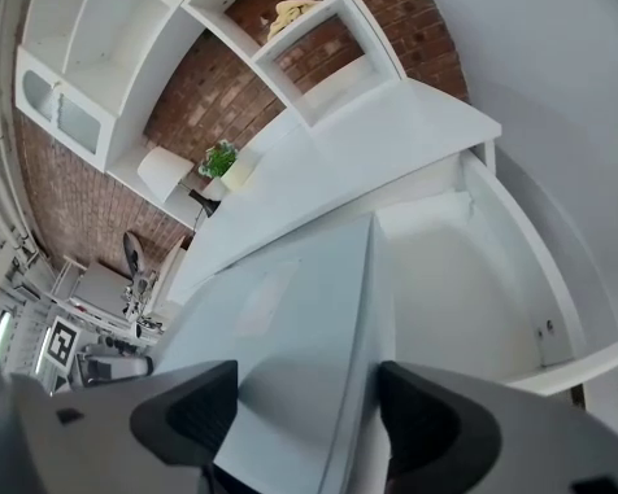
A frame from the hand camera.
### Who's farther from the camera here, point column 452, row 176 or point column 136, row 279?
point column 136, row 279

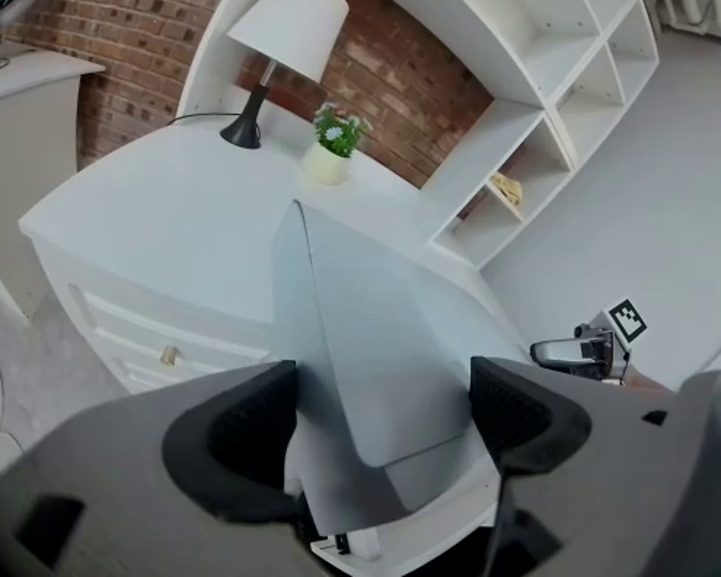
### Who's farther from the camera here, point column 252, row 153 or point column 328, row 75?
point column 328, row 75

